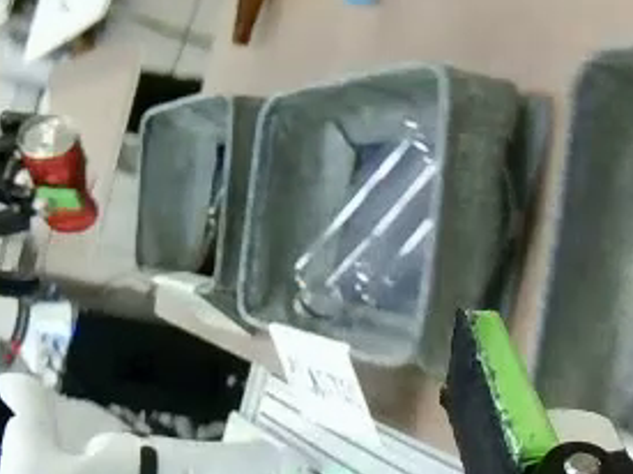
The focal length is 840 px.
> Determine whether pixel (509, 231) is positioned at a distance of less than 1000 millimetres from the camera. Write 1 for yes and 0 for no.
1
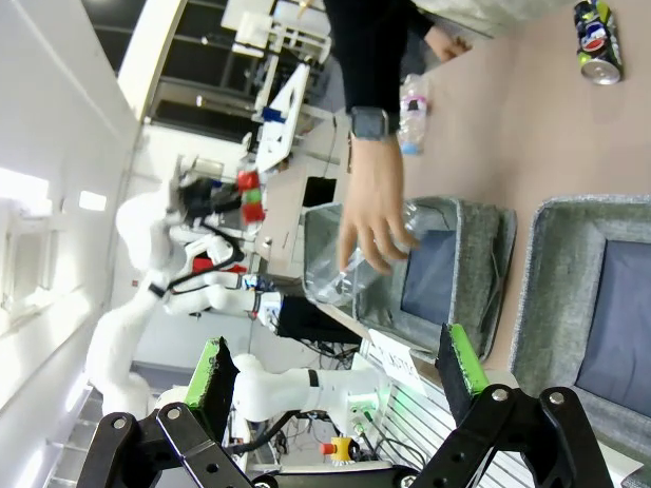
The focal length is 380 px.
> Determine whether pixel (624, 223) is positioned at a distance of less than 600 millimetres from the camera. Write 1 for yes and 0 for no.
1
